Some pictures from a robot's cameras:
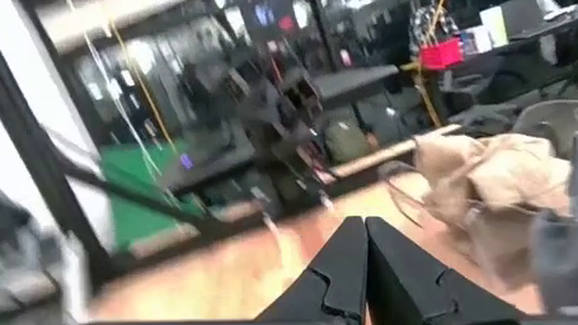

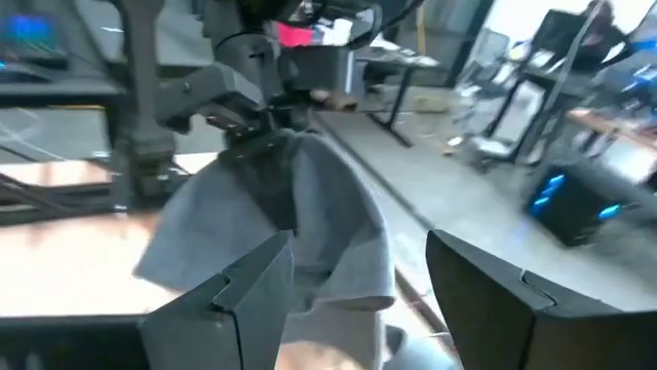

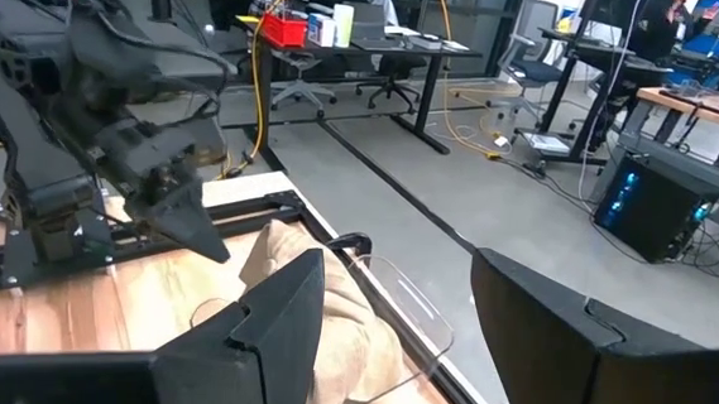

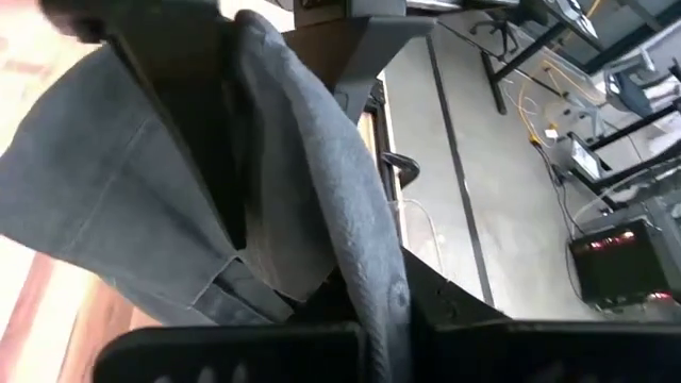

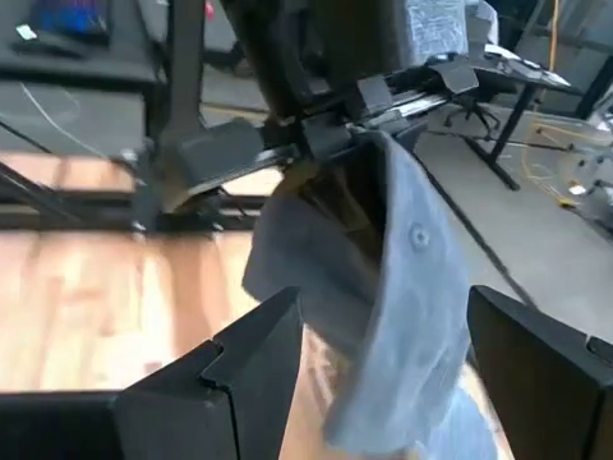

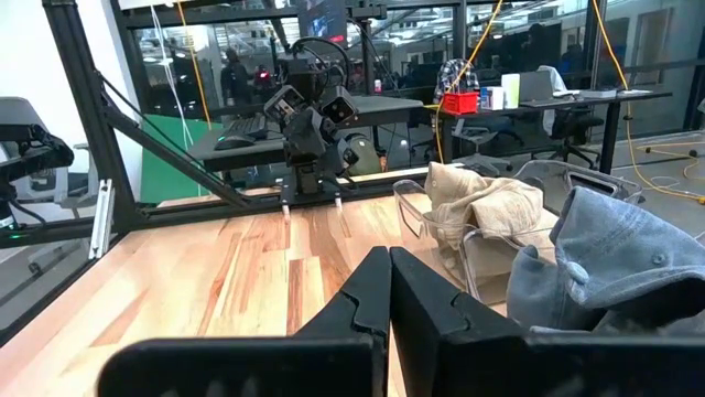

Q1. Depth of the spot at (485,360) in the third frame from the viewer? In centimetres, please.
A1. Depth: 159.9 cm.

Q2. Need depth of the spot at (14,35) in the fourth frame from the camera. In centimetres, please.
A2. I'd say 38.7 cm.

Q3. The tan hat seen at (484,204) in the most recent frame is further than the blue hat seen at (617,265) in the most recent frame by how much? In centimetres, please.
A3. 10.1 cm.

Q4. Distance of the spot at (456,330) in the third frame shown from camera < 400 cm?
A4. Yes

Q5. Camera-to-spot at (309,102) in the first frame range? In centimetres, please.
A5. Its depth is about 61.3 cm.

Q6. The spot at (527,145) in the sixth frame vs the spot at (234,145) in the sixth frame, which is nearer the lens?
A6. I'd say the spot at (234,145) in the sixth frame.

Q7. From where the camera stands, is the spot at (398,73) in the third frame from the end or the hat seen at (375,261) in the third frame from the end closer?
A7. The hat seen at (375,261) in the third frame from the end is in front.

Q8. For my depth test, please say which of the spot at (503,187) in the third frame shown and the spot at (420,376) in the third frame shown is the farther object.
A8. The spot at (503,187) in the third frame shown, by depth.

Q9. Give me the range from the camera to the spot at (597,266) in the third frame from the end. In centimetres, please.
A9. Roughly 228.3 cm from the viewpoint.

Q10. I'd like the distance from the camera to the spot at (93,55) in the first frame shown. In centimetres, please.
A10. The camera is 329.1 cm from the spot at (93,55) in the first frame shown.

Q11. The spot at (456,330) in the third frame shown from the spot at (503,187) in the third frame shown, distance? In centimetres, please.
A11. Around 143.8 cm, point to point.

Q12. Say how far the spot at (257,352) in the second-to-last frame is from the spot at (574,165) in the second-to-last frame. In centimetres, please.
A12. approx 425.7 cm

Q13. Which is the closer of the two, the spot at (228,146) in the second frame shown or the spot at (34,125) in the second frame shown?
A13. The spot at (228,146) in the second frame shown is closer to the camera.

